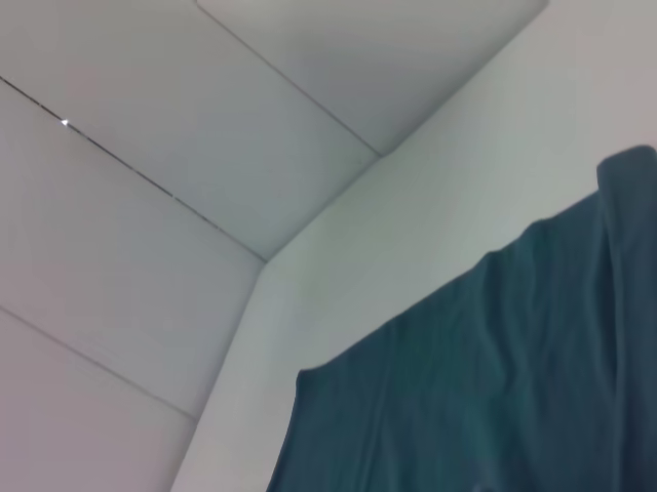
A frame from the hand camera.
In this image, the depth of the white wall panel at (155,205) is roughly 49.8 inches.
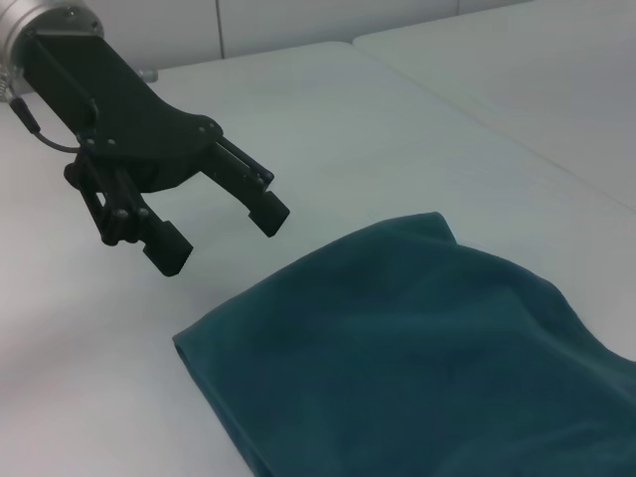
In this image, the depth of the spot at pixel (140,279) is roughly 17.9 inches.
